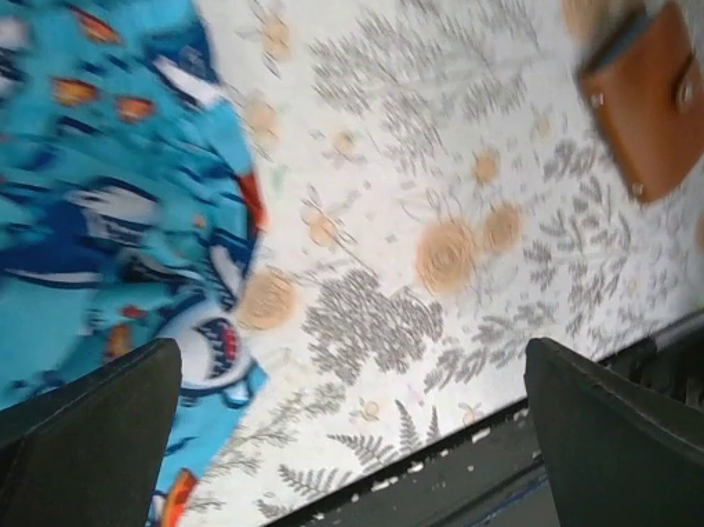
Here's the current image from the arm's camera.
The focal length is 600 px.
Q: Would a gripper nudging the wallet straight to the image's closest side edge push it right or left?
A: right
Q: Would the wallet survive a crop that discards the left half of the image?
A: yes
